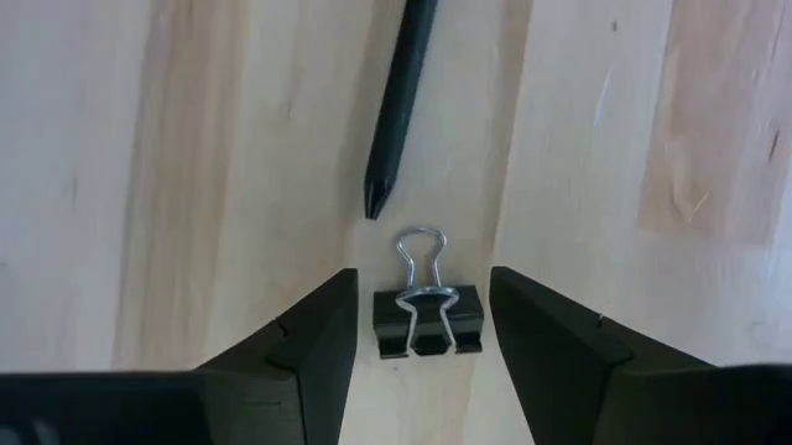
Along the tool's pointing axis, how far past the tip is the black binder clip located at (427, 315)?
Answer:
10 millimeters
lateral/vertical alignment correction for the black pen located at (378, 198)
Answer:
Left by 16 millimeters; up by 18 millimeters
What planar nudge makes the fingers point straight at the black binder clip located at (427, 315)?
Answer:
Left by 0 millimeters; down by 15 millimeters
